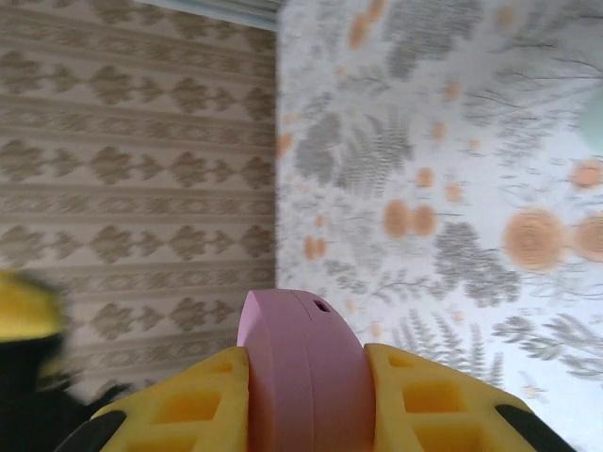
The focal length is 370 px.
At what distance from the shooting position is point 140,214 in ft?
2.223

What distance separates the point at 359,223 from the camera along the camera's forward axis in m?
0.444

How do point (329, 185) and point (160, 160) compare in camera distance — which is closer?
point (329, 185)

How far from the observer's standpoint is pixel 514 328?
10.24 inches

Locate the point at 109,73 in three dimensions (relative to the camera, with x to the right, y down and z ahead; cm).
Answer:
(-34.5, -26.9, 64.6)

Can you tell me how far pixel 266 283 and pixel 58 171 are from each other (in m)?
0.432

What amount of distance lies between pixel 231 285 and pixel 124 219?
0.238 m

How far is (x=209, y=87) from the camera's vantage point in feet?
2.352

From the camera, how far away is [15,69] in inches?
23.26

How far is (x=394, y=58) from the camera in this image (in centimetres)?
38.0

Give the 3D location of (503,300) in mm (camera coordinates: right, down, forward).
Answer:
(147, 55, 269)

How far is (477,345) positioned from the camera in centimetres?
29.0

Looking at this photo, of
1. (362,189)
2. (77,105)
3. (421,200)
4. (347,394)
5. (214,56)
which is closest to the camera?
(347,394)

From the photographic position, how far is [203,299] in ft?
2.396

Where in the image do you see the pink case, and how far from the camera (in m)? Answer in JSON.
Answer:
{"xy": [301, 348], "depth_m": 0.079}

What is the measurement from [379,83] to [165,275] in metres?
0.521

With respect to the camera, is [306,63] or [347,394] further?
[306,63]

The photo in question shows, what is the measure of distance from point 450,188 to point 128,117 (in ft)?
1.925
